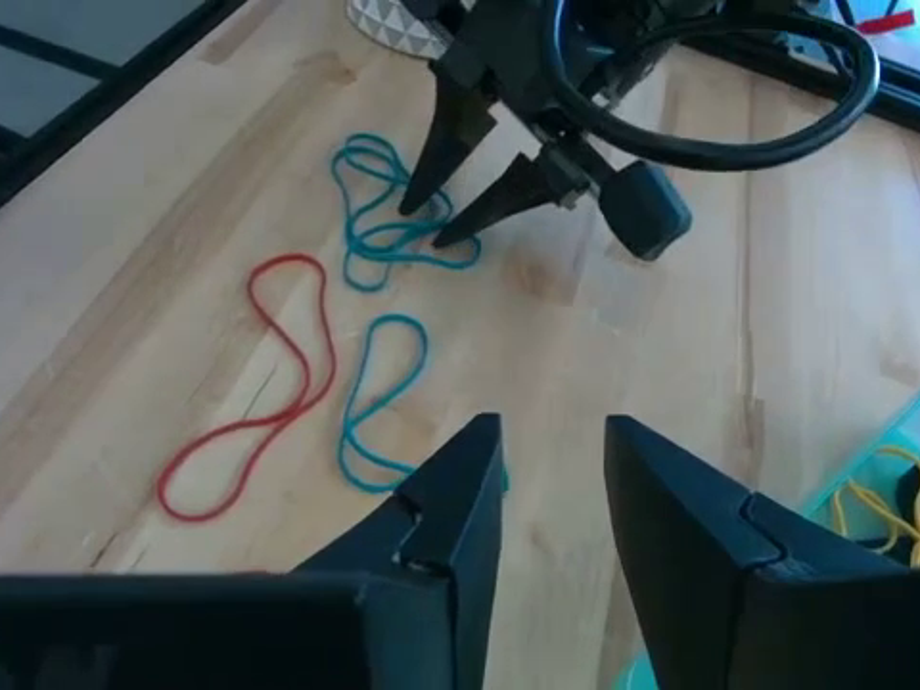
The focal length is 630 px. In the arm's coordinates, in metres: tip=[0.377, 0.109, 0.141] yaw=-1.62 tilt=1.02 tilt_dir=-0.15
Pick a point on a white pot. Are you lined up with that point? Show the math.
White pot: at (403, 29)
Going straight down, the gripper lands at: (466, 639)
Error right in the picture ≈ -0.063 m
Error up in the picture ≈ 0.366 m
Picture right, in the arm's axes = (cos(yaw), sin(yaw)) = (cos(-1.62), sin(-1.62)) = (-0.049, -0.999)
Picture up, in the arm's axes = (-sin(yaw), cos(yaw)) = (0.999, -0.049)
Move = error right · picture right + error up · picture up = -0.063 · (-0.049, -0.999) + 0.366 · (0.999, -0.049) = (0.369, 0.045) m
Target = tip + move = (0.377, 0.109) + (0.369, 0.045) = (0.746, 0.154) m
Length of the move = √(0.369² + 0.045²) = 0.372 m
Lined up (within 0.02 m)? 0.372 ≥ 0.02, so no
